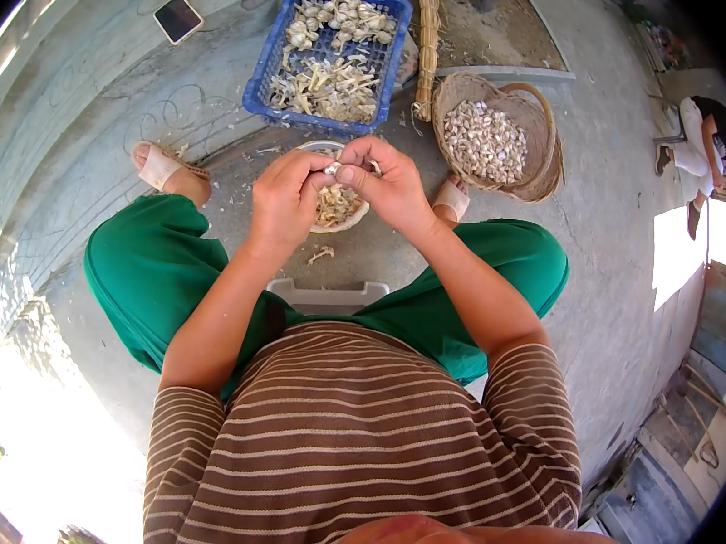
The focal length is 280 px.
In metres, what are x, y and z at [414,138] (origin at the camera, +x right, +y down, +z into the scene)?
(0.157, -0.395, 0.756)

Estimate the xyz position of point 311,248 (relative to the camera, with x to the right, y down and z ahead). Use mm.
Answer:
(-148, -67, 794)

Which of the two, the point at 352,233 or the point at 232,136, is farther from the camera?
the point at 352,233

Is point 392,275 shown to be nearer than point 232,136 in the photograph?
No

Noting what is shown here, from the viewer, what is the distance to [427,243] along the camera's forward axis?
0.988 feet

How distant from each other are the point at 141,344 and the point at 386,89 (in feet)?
1.938

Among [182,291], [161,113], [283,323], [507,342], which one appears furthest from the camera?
[161,113]

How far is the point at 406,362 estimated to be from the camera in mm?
292

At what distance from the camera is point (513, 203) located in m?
0.840

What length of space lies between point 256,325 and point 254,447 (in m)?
0.258

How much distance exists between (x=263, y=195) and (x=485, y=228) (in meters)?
0.345

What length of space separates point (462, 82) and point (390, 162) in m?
0.598

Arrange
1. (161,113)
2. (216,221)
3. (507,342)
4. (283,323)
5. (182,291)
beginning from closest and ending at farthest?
(182,291) → (507,342) → (283,323) → (161,113) → (216,221)

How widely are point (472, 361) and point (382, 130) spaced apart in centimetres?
64.6

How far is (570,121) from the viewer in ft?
2.609

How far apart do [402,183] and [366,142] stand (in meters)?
0.054

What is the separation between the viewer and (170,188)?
528 millimetres

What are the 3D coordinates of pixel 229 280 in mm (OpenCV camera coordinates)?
(-139, 8, 270)

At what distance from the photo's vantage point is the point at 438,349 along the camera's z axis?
422mm

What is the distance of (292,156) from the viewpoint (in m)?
0.249

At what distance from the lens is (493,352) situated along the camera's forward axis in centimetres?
33.6

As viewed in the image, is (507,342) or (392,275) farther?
(392,275)

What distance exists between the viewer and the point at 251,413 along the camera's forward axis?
20.6 cm
